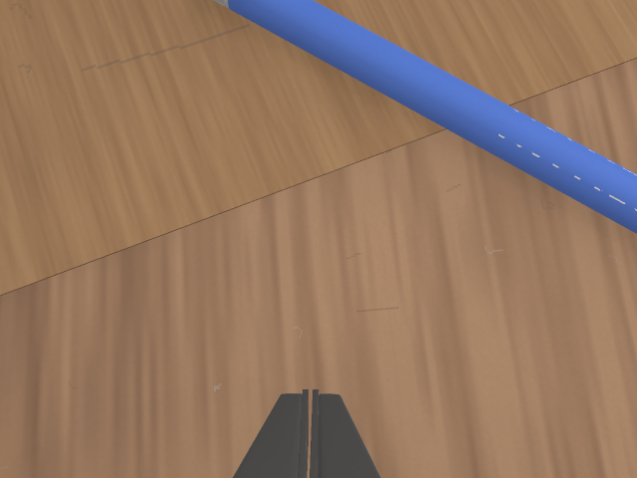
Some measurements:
Let me know the depth of the pen @ column 502, row 130. (in millimeters) No need to be exact. Just the number. -> 125
distance from camera to the spot at pixel column 330, row 295, in millimeters? No need to be exact. Just the number. -> 125
distance camera the spot at pixel column 77, row 377
(in millimeters) No need to be exact. Just the number. -> 121
In the actual world, the spot at pixel column 527, row 300 is how far from the pen @ column 502, row 130, in millimeters? No need to be exact. Just the number. -> 35
the depth at the spot at pixel column 527, row 300, in millimeters? No need to be exact. Just the number. -> 125
Between the spot at pixel column 77, row 377 and the spot at pixel column 330, row 295, how far is it, in millimeters? No need to be exact. Just the number. -> 52
camera to the spot at pixel column 102, row 399 distance pls
(in millimeters) No need to be exact. Just the number. -> 120
